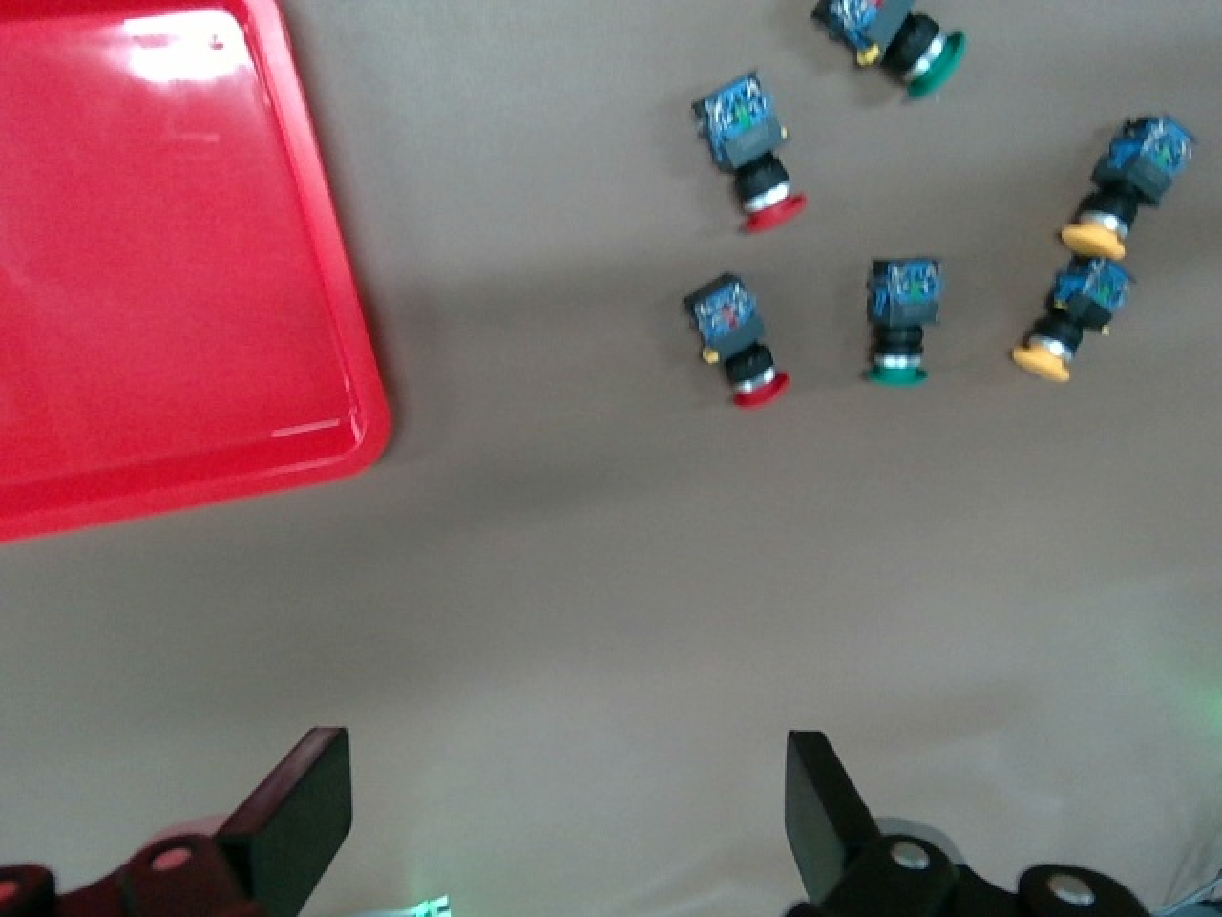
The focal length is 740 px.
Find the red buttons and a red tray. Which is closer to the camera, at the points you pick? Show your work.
Red buttons: at (732, 344), depth ≈ 44.0 cm
Red tray: at (172, 287), depth ≈ 39.3 cm
Compare the depths: 39.3 < 44.0
Closer: red tray
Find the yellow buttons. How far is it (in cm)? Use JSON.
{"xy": [1072, 316], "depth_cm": 48.9}
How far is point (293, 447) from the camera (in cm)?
42.7
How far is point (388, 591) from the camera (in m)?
0.490
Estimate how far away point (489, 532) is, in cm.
48.8
